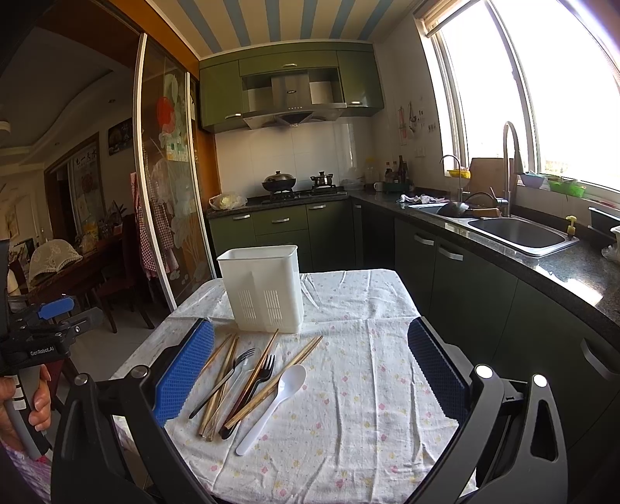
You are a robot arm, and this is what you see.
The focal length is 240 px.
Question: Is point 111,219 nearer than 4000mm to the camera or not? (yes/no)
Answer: yes

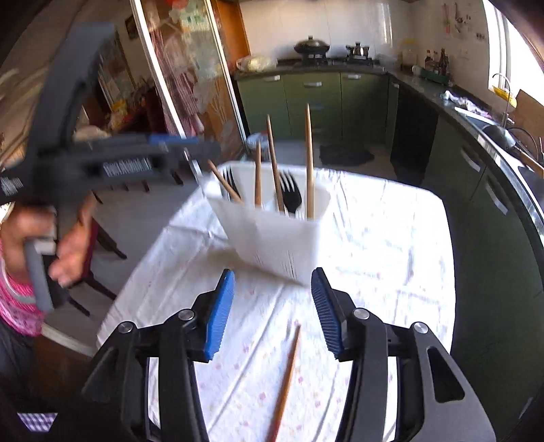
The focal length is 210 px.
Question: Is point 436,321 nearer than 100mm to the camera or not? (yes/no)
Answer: no

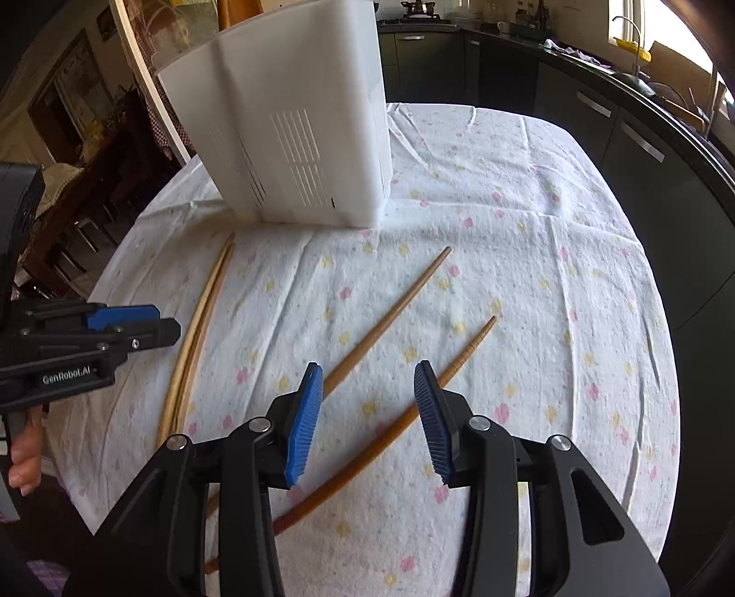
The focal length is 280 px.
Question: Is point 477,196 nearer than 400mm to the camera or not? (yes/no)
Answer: yes

